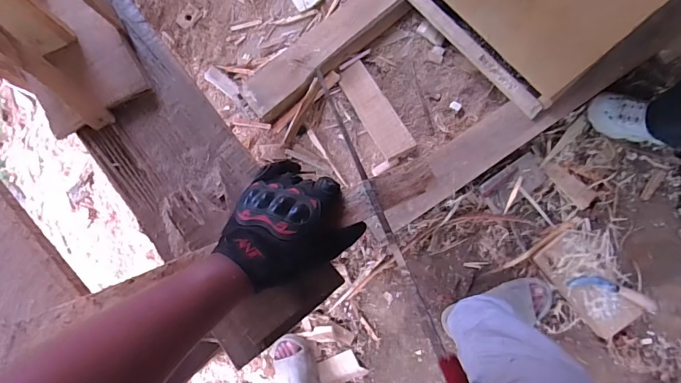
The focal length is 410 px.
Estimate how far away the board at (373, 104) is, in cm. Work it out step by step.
Endpoints: (345, 68), (404, 156)
True size ~ 30.2 cm
Size in pixels = sqrt((404 - 345)**2 + (156 - 68)**2) = 106 px
Distance from the camera = focal length * true size / size in pixels = 410 * 30.2 / 106 = 116.8 cm
